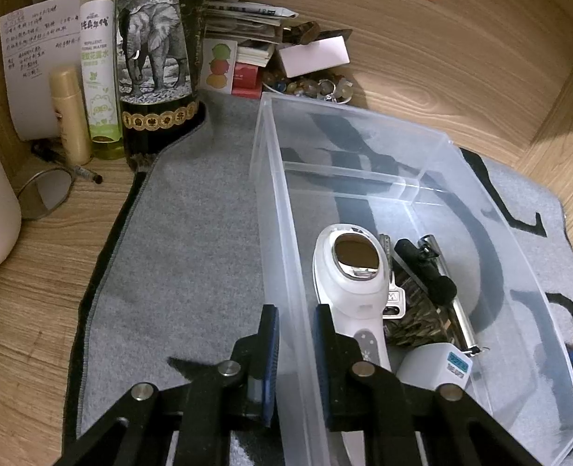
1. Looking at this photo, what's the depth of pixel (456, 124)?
39.3 centimetres
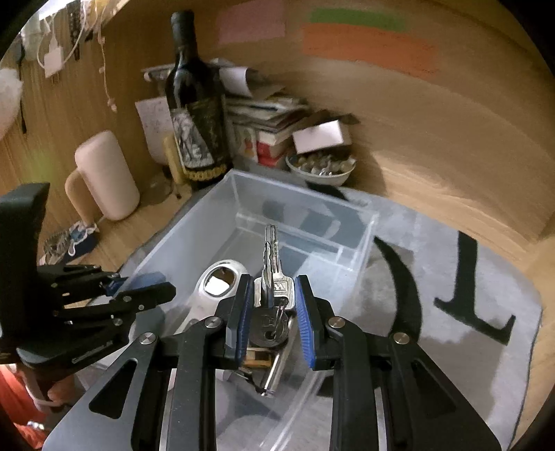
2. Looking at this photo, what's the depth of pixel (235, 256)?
24.4 centimetres
